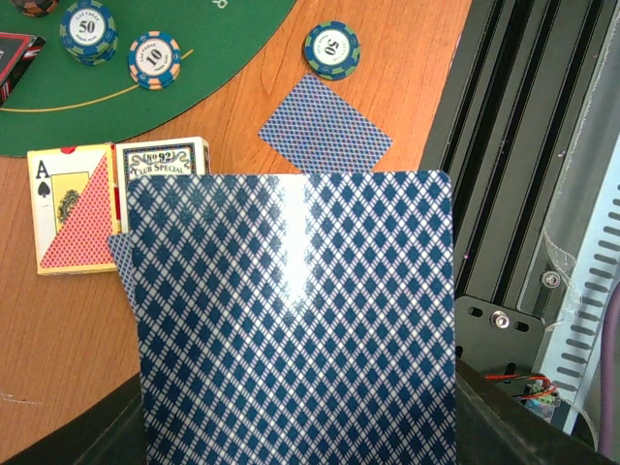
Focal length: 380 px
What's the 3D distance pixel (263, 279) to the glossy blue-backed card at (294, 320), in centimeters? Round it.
Looks like 1cm.

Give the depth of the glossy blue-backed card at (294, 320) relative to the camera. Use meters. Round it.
Looks like 0.07m.

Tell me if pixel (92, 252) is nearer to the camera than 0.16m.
no

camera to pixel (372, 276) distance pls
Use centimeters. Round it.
Estimated at 7cm.

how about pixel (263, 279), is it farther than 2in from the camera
yes

